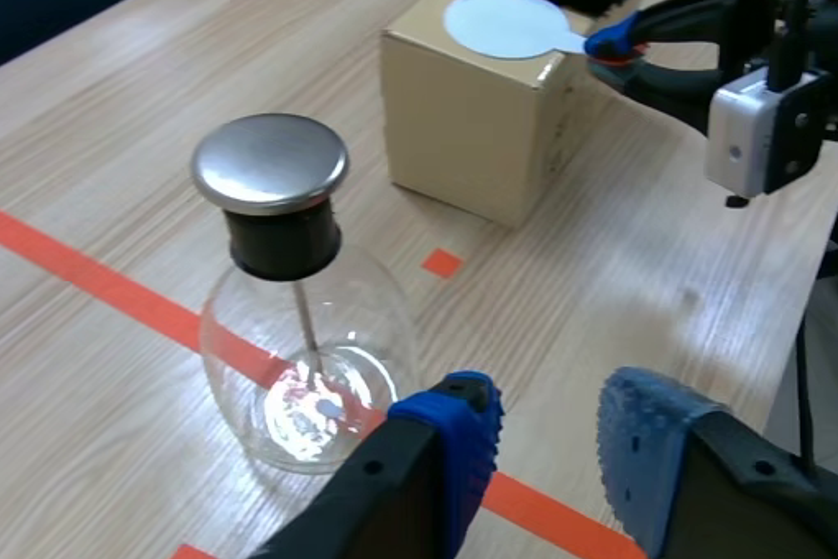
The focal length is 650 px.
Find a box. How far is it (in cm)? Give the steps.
Pixel: (462, 114)
Edge pixels: (381, 50), (567, 121)
Size in the image = √((567 − 381)² + (121 − 50)²) = 199 px
True size ≈ 11.6 cm
Distance = focal length × true size / size in the image = 650 × 11.6 / 199 = 37.9 cm
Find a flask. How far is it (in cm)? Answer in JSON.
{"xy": [304, 385], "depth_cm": 26.1}
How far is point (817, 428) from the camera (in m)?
1.172
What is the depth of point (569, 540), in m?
0.302
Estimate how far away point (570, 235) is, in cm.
41.4
